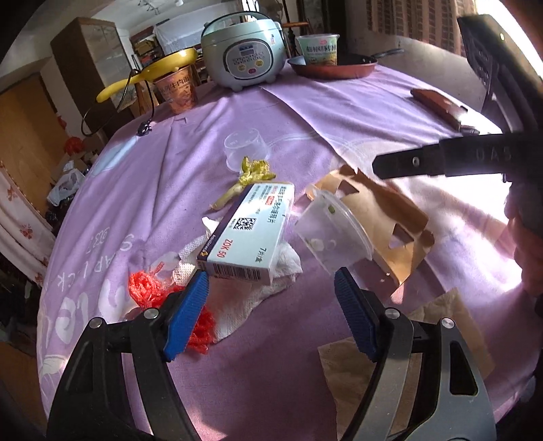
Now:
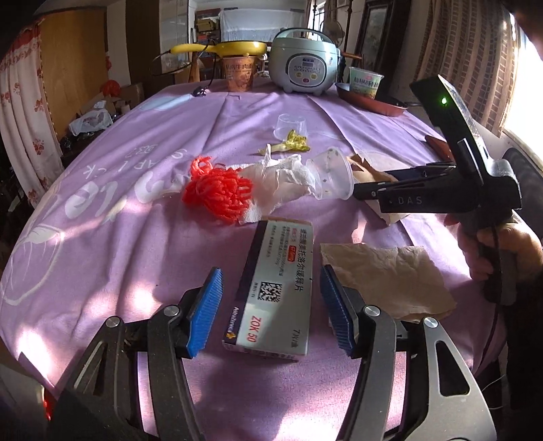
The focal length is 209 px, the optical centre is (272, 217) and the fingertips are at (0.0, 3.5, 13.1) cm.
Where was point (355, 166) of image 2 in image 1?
[345, 186]
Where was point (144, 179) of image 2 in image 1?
[104, 291]
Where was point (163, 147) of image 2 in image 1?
[114, 231]
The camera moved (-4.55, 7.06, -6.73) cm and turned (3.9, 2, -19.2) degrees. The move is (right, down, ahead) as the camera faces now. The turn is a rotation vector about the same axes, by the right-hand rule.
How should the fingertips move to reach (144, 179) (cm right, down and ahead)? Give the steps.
Same point in image 1: (104, 291)
Lens distortion: too large to triangulate
Depth by eye ~ 21.3 cm
Right of the camera ~ -15.2 cm
Down from the camera ~ -4.5 cm
Offset = (right, down, depth) - fingertips = (-15.2, -4.5, 21.3) - (0.0, 3.5, 13.1) = (-15.2, -8.0, 8.2) cm
Would closing now pinch that exact spot? no
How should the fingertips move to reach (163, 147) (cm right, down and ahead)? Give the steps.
Same point in image 1: (114, 231)
Lens distortion: too large to triangulate
Depth by eye ~ 28.0 cm
Right of the camera ~ -16.9 cm
Down from the camera ~ -10.8 cm
Offset = (right, down, depth) - fingertips = (-16.9, -10.8, 28.0) - (0.0, 3.5, 13.1) = (-16.9, -14.3, 14.9) cm
Would closing now pinch that exact spot? no
